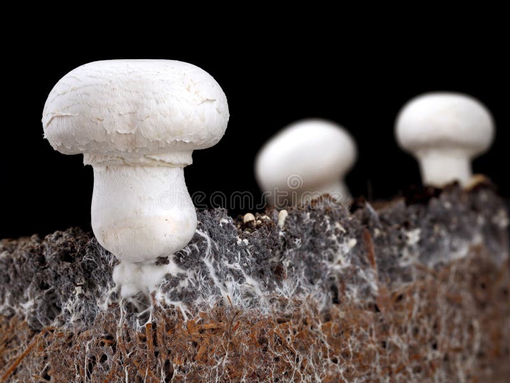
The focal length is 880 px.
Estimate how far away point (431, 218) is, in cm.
35.2
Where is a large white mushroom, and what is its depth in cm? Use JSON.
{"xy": [138, 146], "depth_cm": 25.2}
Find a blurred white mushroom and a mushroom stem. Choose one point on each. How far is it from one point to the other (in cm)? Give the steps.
Blurred white mushroom: pixel (445, 136), depth ≈ 39.2 cm
Mushroom stem: pixel (142, 210), depth ≈ 25.7 cm
Offset in the image plane ≈ 12.1 cm
Depth offset = 39.2 - 25.7 = 13.5 cm
Total distance = √(offset in the image plane² + depth offset²) = √(12.1² + 13.5²) = 18.1 cm
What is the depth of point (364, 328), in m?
0.313
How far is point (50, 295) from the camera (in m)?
0.284
